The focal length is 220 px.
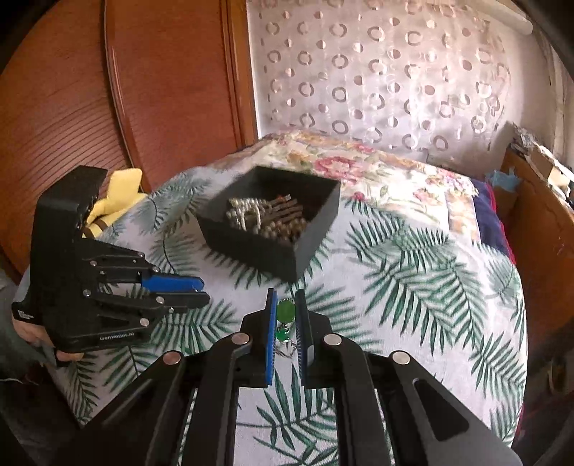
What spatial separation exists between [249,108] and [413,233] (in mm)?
2204

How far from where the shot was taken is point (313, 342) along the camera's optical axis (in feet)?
0.257

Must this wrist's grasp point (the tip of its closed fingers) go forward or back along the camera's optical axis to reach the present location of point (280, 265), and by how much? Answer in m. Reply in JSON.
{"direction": "forward", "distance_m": 0.083}

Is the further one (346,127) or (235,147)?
(346,127)

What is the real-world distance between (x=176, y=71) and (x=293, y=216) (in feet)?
3.342

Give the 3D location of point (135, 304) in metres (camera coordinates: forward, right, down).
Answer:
(0.130, -0.110, 0.046)

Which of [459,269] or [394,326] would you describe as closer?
[394,326]

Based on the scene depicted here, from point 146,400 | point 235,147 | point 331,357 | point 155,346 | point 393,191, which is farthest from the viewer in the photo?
point 235,147

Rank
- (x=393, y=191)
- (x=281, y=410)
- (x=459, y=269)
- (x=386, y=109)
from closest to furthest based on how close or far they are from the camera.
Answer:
1. (x=281, y=410)
2. (x=459, y=269)
3. (x=393, y=191)
4. (x=386, y=109)

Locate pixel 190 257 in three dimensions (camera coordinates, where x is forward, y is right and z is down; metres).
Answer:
(0.260, -0.120, 0.020)

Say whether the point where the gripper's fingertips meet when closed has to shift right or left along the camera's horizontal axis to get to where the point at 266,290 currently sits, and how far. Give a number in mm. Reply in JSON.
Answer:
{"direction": "left", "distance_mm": 21}

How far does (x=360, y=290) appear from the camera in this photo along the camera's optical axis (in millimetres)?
211

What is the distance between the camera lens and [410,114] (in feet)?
4.591

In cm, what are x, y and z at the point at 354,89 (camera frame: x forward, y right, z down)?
(148.6, 58.3, -130.2)

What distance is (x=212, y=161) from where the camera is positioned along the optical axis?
1164 mm

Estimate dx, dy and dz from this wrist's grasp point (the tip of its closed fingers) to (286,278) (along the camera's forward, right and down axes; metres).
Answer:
(0.093, 0.000, 0.001)

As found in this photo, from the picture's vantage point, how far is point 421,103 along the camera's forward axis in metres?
1.278

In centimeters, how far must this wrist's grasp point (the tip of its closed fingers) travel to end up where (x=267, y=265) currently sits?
9.6

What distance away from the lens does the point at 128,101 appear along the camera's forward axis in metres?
0.577

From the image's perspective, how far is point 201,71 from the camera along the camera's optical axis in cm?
81.6

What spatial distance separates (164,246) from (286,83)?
2.087 metres

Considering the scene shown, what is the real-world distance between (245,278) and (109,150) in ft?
2.867

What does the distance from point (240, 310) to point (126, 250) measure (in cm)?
13.2

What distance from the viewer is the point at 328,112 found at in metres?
1.746

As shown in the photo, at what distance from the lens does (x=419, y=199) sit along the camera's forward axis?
80.7cm

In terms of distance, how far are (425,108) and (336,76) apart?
804 mm

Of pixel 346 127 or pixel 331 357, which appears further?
pixel 346 127
